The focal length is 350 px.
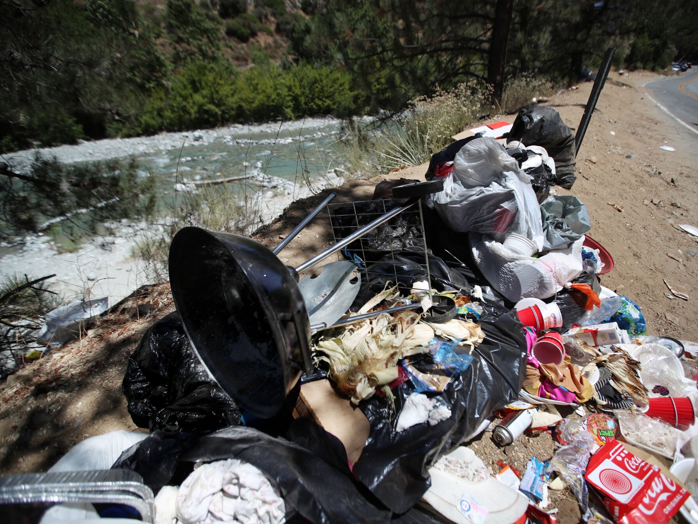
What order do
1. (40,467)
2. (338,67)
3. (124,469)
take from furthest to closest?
(338,67)
(40,467)
(124,469)

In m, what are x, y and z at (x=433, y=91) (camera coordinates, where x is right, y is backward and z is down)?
(1.86, -7.59, -3.74)

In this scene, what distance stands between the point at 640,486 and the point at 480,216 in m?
1.58

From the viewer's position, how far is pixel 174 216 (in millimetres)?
4945

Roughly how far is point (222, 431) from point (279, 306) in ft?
2.69

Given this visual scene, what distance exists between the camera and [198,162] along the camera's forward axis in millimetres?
9733

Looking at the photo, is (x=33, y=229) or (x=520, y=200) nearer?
(x=520, y=200)

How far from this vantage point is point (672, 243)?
122 inches

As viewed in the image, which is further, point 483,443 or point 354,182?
point 354,182

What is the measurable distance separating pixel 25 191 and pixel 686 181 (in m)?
6.94

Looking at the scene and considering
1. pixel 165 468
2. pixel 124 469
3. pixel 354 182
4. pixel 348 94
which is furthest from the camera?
pixel 348 94

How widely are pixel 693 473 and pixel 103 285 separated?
5508mm

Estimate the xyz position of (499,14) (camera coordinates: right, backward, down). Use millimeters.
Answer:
(2867, -6476, -4680)

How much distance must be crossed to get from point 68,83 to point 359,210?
97.7 inches

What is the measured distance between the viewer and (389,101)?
27.3 feet

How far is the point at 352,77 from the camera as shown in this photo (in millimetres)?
8574

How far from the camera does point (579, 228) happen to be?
7.88 feet

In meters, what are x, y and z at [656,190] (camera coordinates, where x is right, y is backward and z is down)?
(3.67, -3.99, -0.85)

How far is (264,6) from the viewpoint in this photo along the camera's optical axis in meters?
29.6

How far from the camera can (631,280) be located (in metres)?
2.69

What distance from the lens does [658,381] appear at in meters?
1.76

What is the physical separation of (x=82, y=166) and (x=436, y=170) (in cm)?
300

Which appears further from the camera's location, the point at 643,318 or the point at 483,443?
the point at 643,318
